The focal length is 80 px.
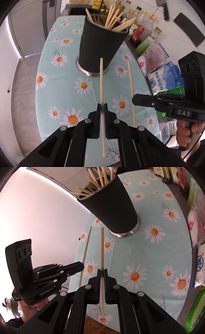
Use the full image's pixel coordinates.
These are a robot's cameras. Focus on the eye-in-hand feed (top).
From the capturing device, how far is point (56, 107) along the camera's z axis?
18.0 centimetres

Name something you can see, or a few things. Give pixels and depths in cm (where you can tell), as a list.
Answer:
- pale wooden chopstick (102, 90): 13.4 cm
- daisy-printed tablecloth (64, 79): 21.6 cm
- cleaver (163, 5)
- black cup (100, 42): 14.2 cm

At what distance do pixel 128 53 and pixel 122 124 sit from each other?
1.248ft

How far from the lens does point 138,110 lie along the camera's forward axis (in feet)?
0.838

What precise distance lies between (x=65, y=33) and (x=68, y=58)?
182 mm

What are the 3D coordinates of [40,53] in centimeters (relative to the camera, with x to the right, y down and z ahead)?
(-121.9, -63.9, 108.1)

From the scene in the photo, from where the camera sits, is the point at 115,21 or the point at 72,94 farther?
the point at 72,94

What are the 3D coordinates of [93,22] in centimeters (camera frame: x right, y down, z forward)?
(-1.8, -12.0, 11.3)

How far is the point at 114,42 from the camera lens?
146mm

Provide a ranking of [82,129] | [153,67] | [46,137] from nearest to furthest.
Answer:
1. [82,129]
2. [46,137]
3. [153,67]

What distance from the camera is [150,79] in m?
0.318

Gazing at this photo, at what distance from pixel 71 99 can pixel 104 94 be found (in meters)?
0.099

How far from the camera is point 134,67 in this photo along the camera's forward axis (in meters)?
0.338

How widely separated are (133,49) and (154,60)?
0.579 ft

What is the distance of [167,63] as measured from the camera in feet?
0.851

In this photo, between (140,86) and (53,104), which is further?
(140,86)

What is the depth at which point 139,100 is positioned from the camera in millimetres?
128

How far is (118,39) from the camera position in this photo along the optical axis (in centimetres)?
13.9
